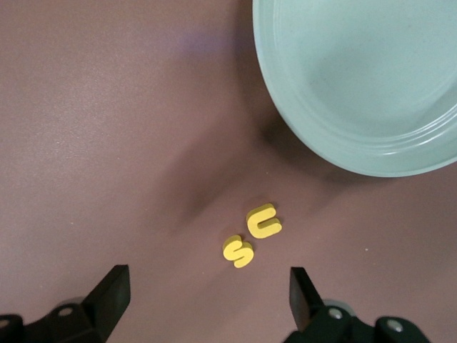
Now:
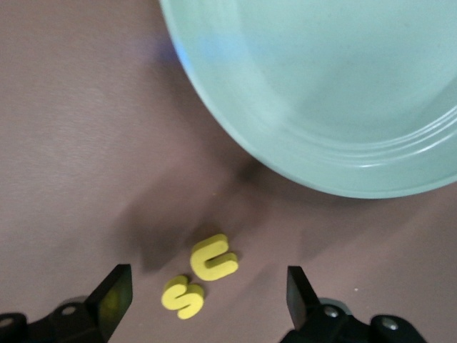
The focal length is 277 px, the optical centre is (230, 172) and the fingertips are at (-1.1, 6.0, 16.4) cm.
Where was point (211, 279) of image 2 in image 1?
[261, 236]
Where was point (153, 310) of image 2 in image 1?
[213, 260]
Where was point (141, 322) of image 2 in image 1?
[204, 271]
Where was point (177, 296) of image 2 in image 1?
[235, 250]
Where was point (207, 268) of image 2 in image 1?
[259, 228]
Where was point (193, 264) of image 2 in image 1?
[249, 225]
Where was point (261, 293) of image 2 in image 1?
[296, 249]
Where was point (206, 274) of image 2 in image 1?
[257, 233]
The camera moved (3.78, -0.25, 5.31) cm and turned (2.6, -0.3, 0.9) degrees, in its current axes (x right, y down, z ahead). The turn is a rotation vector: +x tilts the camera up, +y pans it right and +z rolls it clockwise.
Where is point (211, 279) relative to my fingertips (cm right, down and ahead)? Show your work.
Same point in image 1: (261, 236)
Lens distortion: small
Without the rotation = (261, 236) rotated by (-2.6, 0.3, -0.9) degrees = (264, 249)
Parallax in x = 264 - 211 = 53 px
Pixels from centre = 264 - 230 = 34 px
Depth = (focal length * move right - pixels from centre * move ahead) / parallax = (277 * 3.78 - 34 * 5.31) / 53 = (1047.06 - 180.54) / 53 = 866.52 / 53 = 16.3 cm
Right of the camera = (x - centre x) * depth / focal length = (211 - 230) * 16.3 / 277 = -1.1 cm
Down from the camera = (y - centre y) * depth / focal length = (279 - 172) * 16.3 / 277 = 6.3 cm
From the fingertips = (right, down, depth) - fingertips = (-1.1, 6.3, 16.3) - (-1.1, 6.0, 16.4) = (0.0, 0.3, -0.1) cm
Between the fingers? yes
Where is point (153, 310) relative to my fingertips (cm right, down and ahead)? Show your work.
Same point in image 1: (213, 260)
Lens distortion: small
Without the rotation = (213, 260) rotated by (-2.6, 0.3, -0.9) degrees = (216, 274)
Parallax in x = 216 - 153 = 63 px
Pixels from centre = 216 - 230 = -14 px
Depth = (focal length * move right - pixels from centre * move ahead) / parallax = (277 * 3.78 - (-14) * 5.31) / 63 = (1047.06 - (-74.34)) / 63 = 1121.4 / 63 = 17.8 cm
Right of the camera = (x - centre x) * depth / focal length = (153 - 230) * 17.8 / 277 = -4.9 cm
Down from the camera = (y - centre y) * depth / focal length = (310 - 172) * 17.8 / 277 = 8.9 cm
From the fingertips = (right, down, depth) - fingertips = (-4.9, 8.9, 17.8) - (-1.1, 6.0, 16.4) = (-3.8, 2.9, 1.4) cm
Between the fingers? no
